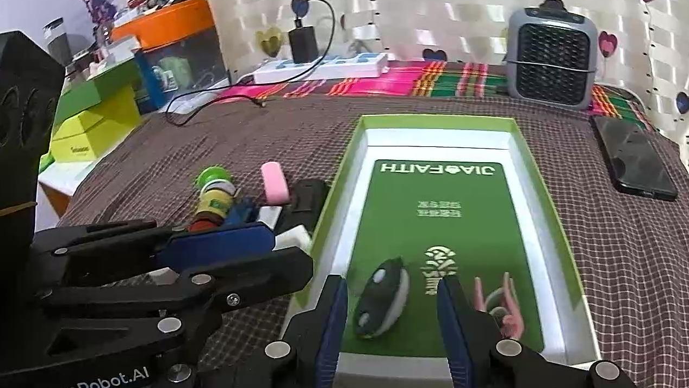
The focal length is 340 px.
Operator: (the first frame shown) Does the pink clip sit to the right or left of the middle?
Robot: Right.
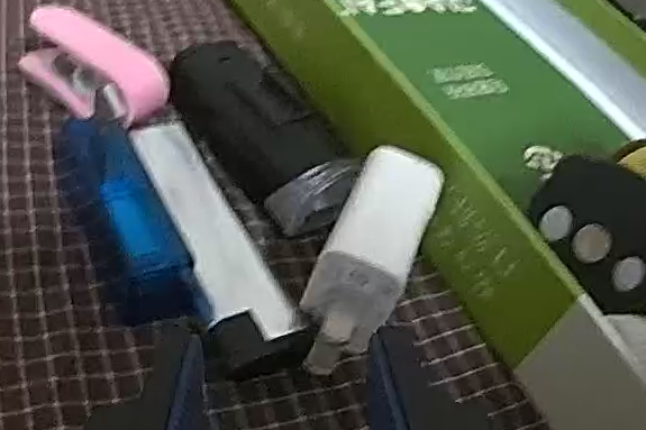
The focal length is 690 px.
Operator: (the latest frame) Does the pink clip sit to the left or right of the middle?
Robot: Left.
